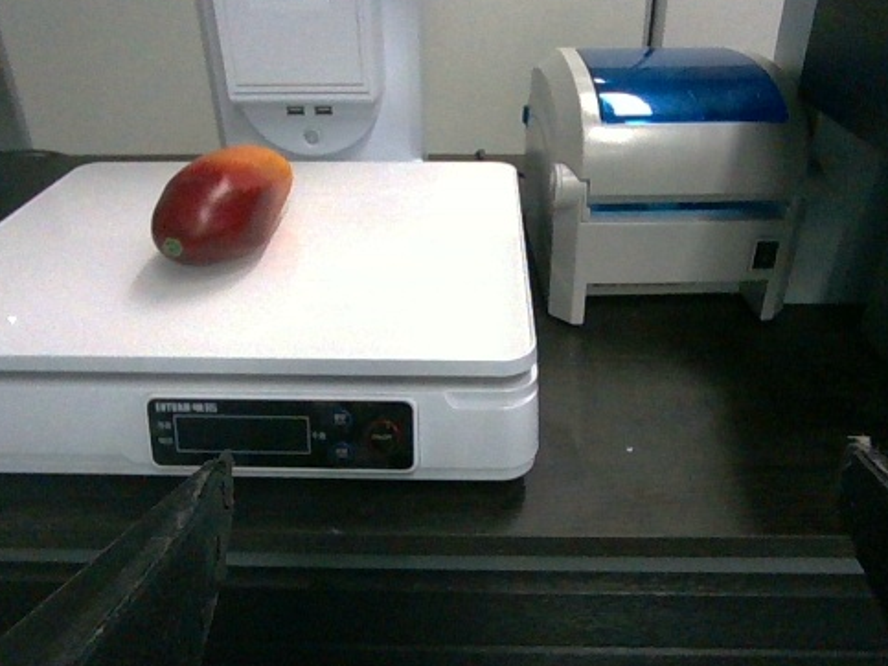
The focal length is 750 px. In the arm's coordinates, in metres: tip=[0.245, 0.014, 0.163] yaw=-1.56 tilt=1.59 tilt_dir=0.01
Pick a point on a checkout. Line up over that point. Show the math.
Checkout: at (592, 644)
Going straight down, the gripper lands: below the picture
Error right in the picture ≈ 0.063 m
Error up in the picture ≈ 0.189 m
Picture right, in the arm's axes = (cos(yaw), sin(yaw)) = (cos(-1.56), sin(-1.56)) = (0.011, -1.000)
Picture up, in the arm's axes = (-sin(yaw), cos(yaw)) = (1.000, 0.011)
Move = error right · picture right + error up · picture up = 0.063 · (0.011, -1.000) + 0.189 · (1.000, 0.011) = (0.190, -0.061) m
New position = tip + move = (0.245, 0.014) + (0.190, -0.061) = (0.435, -0.047) m
Distance to move = √(0.190² + (-0.061)²) = 0.200 m
Lined up already (within 0.02 m)? 0.200 ≥ 0.02, so no
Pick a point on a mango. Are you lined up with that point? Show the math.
Mango: at (223, 205)
Going straight down, the gripper lands: below the picture
Error right in the picture ≈ -0.142 m
Error up in the picture ≈ 0.304 m
Picture right, in the arm's axes = (cos(yaw), sin(yaw)) = (cos(-1.56), sin(-1.56)) = (0.011, -1.000)
Picture up, in the arm's axes = (-sin(yaw), cos(yaw)) = (1.000, 0.011)
Move = error right · picture right + error up · picture up = -0.142 · (0.011, -1.000) + 0.304 · (1.000, 0.011) = (0.302, 0.145) m
New position = tip + move = (0.245, 0.014) + (0.302, 0.145) = (0.547, 0.159) m
Distance to move = √(0.302² + 0.145²) = 0.335 m
Lined up (within 0.02 m)? 0.335 ≥ 0.02, so no
